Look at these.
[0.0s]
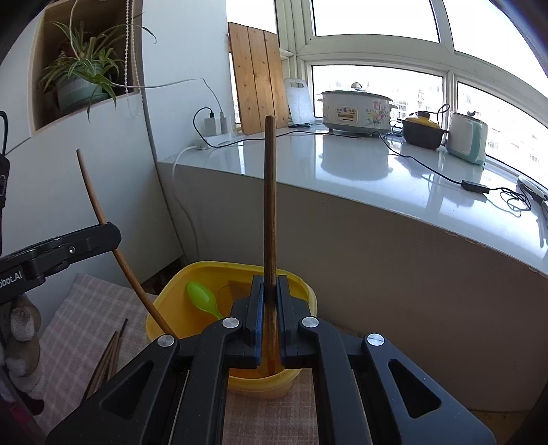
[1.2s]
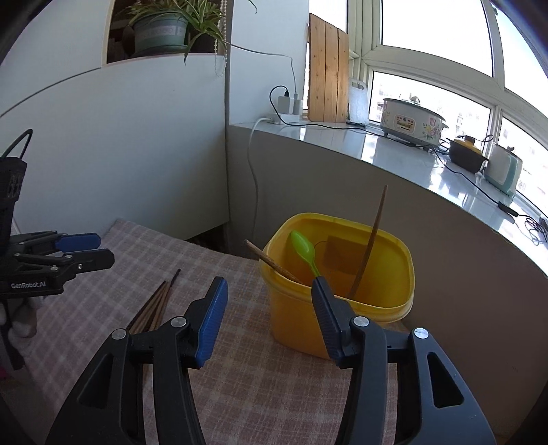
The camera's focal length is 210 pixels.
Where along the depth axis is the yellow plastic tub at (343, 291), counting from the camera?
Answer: 26.0 cm
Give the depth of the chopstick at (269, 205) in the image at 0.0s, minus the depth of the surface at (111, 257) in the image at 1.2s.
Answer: -4.6 cm
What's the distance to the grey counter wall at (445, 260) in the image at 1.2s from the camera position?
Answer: 22.3 cm
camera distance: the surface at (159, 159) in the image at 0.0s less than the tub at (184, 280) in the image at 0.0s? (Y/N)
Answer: N
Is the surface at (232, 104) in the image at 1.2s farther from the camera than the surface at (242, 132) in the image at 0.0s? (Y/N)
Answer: N
